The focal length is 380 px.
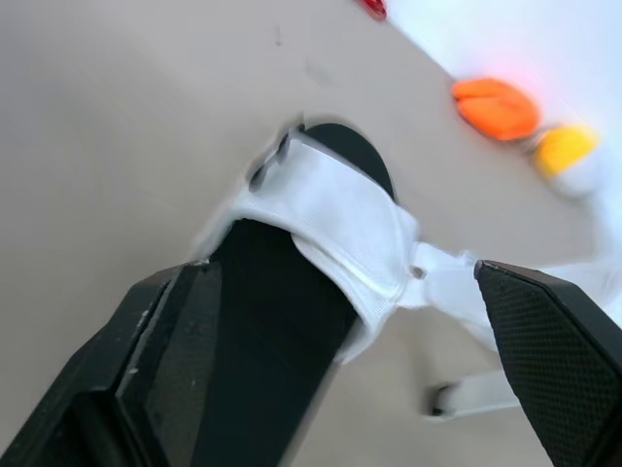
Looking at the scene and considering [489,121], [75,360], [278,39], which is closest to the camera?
[75,360]

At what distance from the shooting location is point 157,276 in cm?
7.9

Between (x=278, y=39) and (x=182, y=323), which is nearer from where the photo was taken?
(x=182, y=323)

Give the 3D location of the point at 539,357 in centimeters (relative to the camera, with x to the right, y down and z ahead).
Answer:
(4.6, 2.5, 7.4)

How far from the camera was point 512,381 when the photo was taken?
85mm

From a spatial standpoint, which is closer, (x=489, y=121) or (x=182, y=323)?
(x=182, y=323)

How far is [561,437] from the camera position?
69mm

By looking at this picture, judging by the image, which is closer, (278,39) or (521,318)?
(521,318)

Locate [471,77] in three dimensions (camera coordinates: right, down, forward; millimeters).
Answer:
(223, -219, 521)

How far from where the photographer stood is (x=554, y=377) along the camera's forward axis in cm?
7.0

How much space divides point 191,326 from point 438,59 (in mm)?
555

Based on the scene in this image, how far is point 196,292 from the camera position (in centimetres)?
7.9

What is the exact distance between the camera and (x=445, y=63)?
520 millimetres

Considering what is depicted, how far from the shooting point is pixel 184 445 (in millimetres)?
67

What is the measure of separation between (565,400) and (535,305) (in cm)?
1.8

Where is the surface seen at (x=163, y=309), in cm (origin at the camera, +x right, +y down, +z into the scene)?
(-2.6, 1.3, 6.7)

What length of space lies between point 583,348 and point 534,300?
1.5 cm

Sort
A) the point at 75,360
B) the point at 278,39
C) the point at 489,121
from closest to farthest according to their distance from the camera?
1. the point at 75,360
2. the point at 278,39
3. the point at 489,121

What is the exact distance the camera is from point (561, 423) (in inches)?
2.71

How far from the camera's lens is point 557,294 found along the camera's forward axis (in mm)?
73

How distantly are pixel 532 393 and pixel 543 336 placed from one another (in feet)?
0.045
